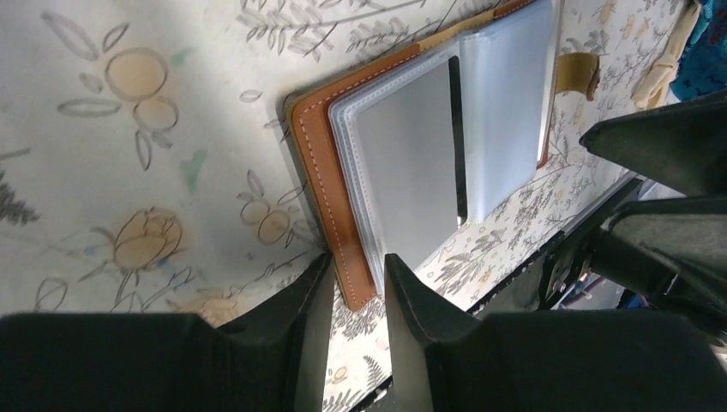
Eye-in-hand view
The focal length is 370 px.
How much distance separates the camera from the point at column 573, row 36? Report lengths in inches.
It's 8.3in away.
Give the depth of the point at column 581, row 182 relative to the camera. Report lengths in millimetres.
Roughly 316mm.
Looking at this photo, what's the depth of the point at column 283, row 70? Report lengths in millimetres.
The camera is 109mm from the point at column 283, row 70.
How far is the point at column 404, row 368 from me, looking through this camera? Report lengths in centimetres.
8.2cm or so.
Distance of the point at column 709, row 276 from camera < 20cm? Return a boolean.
True
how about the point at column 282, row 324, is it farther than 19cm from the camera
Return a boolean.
False
